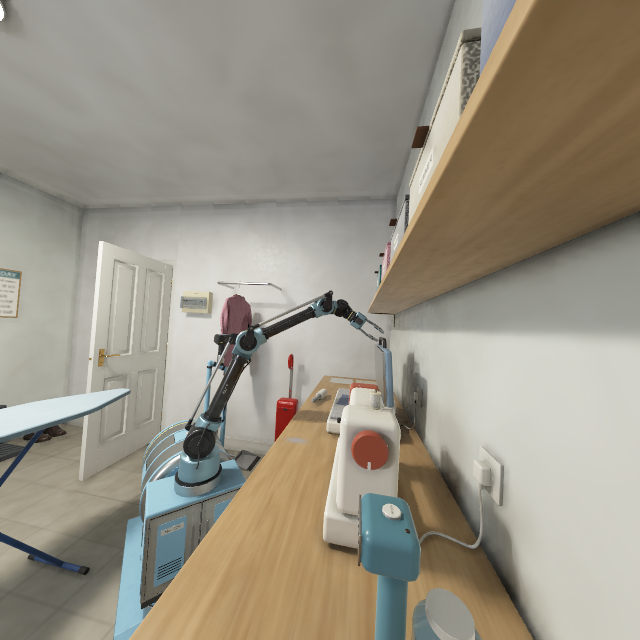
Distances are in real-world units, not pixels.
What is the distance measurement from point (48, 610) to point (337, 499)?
169.3 centimetres

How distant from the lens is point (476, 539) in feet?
1.798

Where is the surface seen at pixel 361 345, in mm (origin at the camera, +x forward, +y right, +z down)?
(2346, 416, 255)

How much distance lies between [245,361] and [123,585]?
1.132 metres

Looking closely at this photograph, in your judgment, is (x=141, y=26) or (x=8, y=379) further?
(x=8, y=379)

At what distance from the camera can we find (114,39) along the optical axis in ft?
3.704

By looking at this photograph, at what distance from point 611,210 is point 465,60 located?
0.235m

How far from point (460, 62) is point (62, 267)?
13.528 feet

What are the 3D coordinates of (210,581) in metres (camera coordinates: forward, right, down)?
(0.428, -0.200, 0.477)

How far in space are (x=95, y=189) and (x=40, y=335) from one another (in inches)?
68.54

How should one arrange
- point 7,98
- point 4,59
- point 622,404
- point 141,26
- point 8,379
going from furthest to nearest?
point 8,379 > point 7,98 > point 4,59 > point 141,26 > point 622,404

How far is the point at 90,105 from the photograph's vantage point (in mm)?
1494

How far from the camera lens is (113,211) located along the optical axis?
9.505ft

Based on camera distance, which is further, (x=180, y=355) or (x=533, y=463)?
(x=180, y=355)

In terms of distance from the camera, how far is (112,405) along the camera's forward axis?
2127 mm

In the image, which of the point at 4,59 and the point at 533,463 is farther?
the point at 4,59

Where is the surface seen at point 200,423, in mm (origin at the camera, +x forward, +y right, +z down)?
(1075, -549, 475)

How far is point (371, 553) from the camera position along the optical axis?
273 millimetres

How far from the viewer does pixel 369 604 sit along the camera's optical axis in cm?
40.6

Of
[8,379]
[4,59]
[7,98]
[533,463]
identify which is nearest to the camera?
[533,463]

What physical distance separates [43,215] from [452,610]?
4267mm

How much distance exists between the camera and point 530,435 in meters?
0.416

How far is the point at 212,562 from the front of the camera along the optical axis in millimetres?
461
